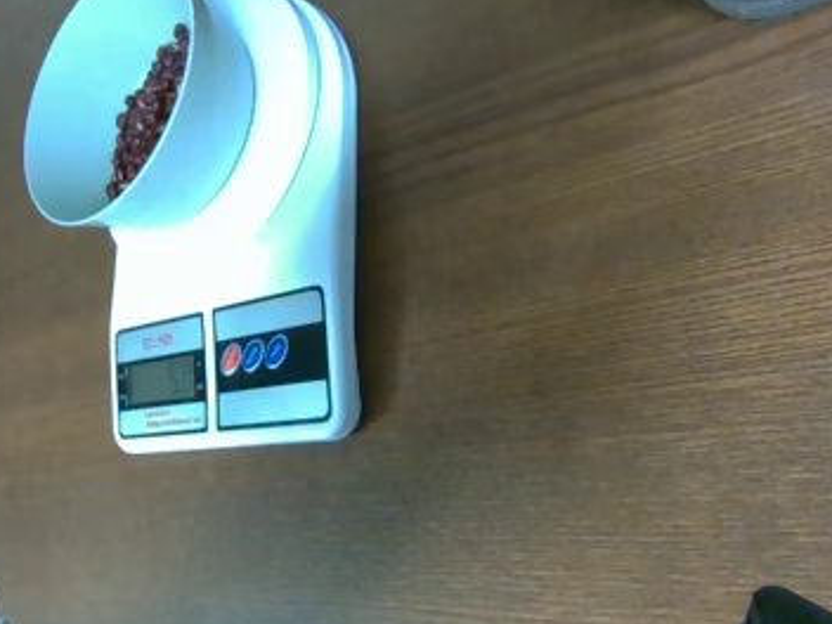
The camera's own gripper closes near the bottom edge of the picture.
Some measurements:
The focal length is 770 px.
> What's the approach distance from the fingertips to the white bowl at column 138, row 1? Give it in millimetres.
approx. 311 millimetres
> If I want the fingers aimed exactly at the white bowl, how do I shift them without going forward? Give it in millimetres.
left 112 millimetres / up 67 millimetres
